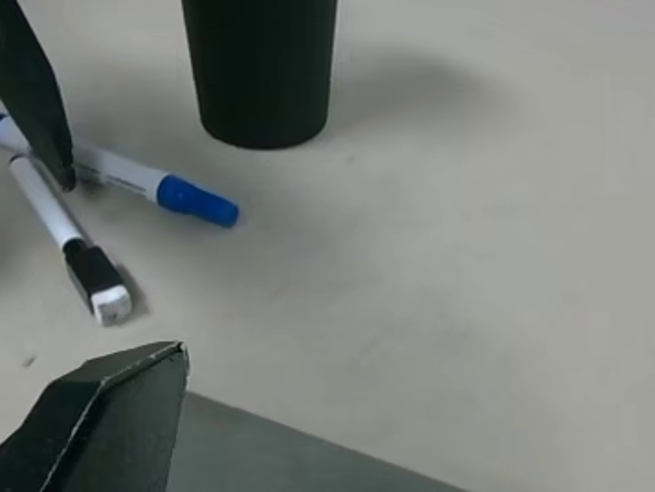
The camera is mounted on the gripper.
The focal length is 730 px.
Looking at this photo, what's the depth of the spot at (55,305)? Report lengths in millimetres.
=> 234 millimetres
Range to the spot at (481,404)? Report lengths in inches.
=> 8.0 inches
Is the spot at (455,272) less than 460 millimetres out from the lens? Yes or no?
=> Yes
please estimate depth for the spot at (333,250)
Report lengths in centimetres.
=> 25.7 centimetres
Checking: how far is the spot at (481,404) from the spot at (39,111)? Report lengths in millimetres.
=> 174 millimetres
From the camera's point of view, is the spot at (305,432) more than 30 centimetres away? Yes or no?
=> No
